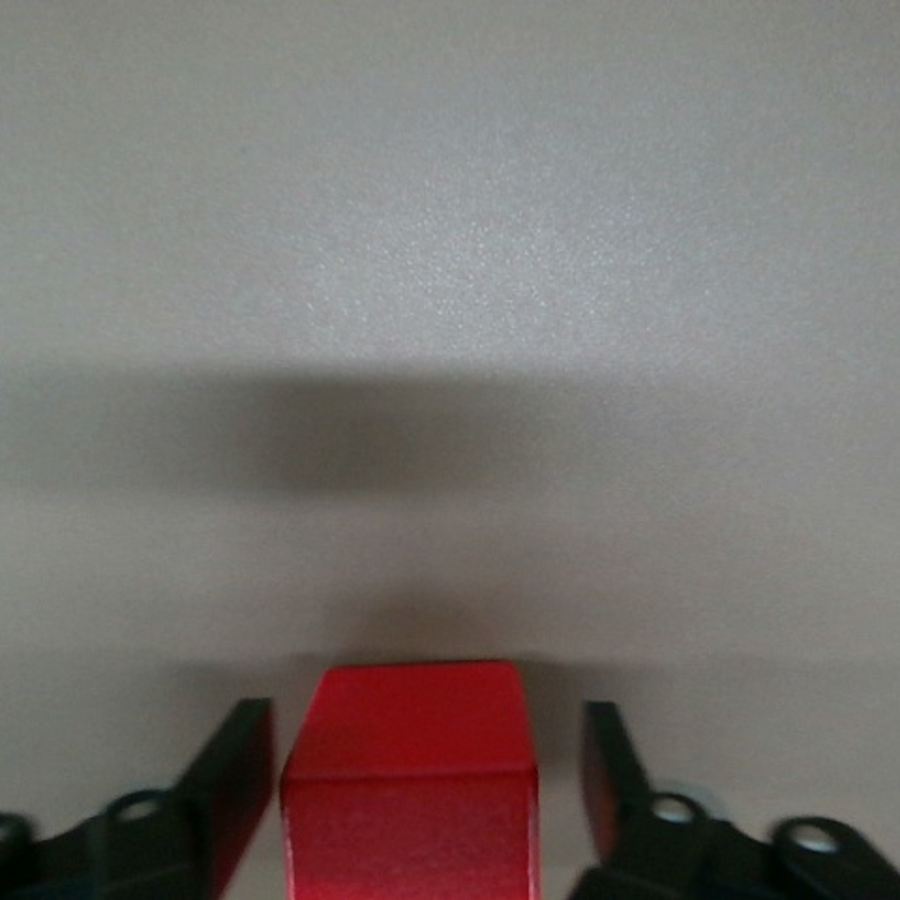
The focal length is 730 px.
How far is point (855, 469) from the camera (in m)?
0.182
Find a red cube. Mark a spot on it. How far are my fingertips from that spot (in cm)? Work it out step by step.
Where the fingertips would meet: pixel (427, 732), depth: about 16.4 cm
Red cube: pixel (411, 780), depth: about 13.9 cm
Forward = object depth - fingertip depth = 13.9 - 16.4 = -2.5 cm
Right of the fingertips: about -0.1 cm
Down from the fingertips: about 0.0 cm
Straight-line distance = sqrt(forward^2 + right^2 + down^2) = sqrt((-2.5)^2 + (-0.1)^2 + 0.0^2) = 2.5 cm
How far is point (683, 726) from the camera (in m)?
0.190
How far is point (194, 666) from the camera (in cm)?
18.2
